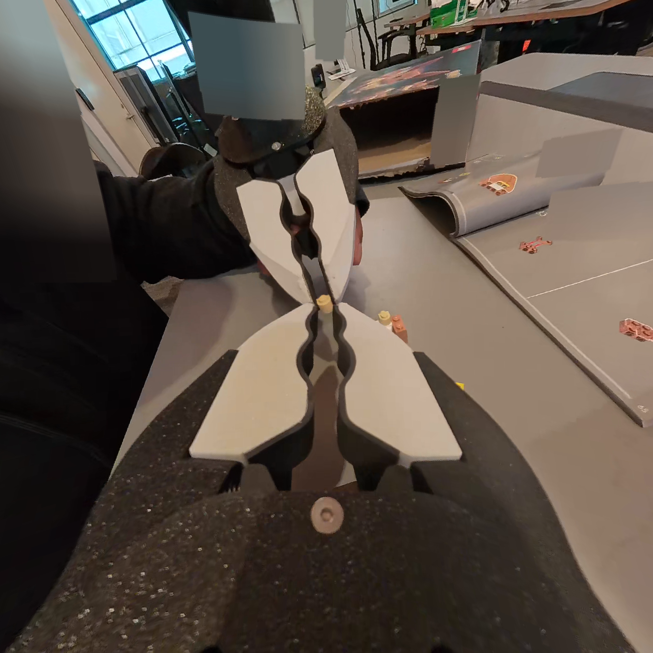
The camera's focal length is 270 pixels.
Prompt: Say whether the surface at (398, 256) is located less than 20 inches from the camera that shot this.
Response: yes

Prompt: Tell me how far into the scene the surface at (507, 114) sits, measured from the camera.
Response: 17.0 inches

Prompt: How far from the camera would you say the surface at (513, 257) is?
Response: 8.9 inches

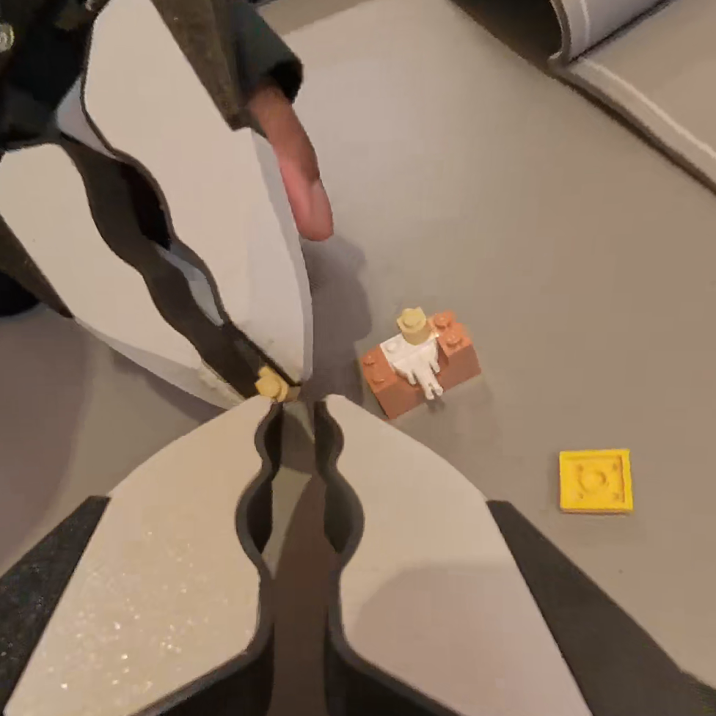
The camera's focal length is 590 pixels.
Prompt: Say whether the surface at (475, 563) is located less than 1.9 inches from the camera that shot this.
Response: no

Prompt: Tell me how far into the scene the surface at (568, 100) sits, measured from the camera.
Response: 9.6 inches

Prompt: How far from the camera would you say the surface at (455, 527) is?
Response: 3.5 inches

